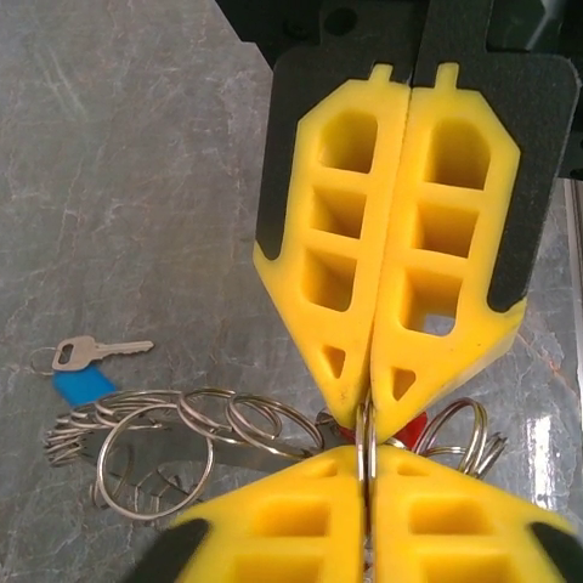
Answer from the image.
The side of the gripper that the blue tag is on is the left.
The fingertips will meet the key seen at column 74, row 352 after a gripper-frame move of 0.171 m left, 0.080 m down and 0.161 m forward.
